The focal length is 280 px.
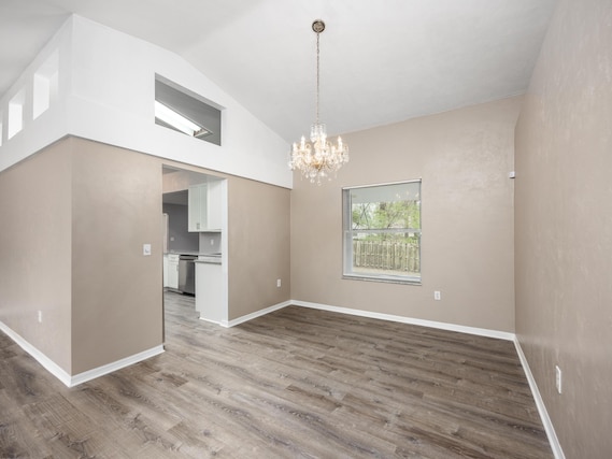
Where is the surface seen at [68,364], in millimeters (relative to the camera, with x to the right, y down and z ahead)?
(-2139, 1218, 2511)

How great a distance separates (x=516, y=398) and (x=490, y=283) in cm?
164

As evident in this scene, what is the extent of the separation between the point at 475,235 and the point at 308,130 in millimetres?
2996

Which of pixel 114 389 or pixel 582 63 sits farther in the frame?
pixel 114 389

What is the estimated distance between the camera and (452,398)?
2362 millimetres

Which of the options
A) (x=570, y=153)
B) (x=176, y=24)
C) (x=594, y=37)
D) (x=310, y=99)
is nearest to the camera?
(x=594, y=37)

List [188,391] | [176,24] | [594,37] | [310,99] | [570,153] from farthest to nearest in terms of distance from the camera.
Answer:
[310,99], [176,24], [188,391], [570,153], [594,37]

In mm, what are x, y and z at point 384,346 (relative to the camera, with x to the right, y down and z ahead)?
(939, 1406, 3420)

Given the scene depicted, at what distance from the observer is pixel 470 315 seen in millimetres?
3816

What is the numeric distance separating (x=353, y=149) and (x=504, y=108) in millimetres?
2056

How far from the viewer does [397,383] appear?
102 inches

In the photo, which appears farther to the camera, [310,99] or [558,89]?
[310,99]

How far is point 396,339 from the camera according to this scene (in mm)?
3645

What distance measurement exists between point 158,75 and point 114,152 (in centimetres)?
111

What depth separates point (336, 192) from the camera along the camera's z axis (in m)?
4.89

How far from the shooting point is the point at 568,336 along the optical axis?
1.60 meters

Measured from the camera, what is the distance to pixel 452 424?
2.04 meters

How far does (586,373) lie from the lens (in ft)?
4.42

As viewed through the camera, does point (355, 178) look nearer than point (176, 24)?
No

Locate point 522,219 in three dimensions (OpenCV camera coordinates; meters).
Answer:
(2.24, -0.10, 2.99)

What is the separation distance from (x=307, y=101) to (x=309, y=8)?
4.60 feet

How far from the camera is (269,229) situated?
4896 mm

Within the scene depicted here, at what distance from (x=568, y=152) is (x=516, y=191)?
6.44 ft
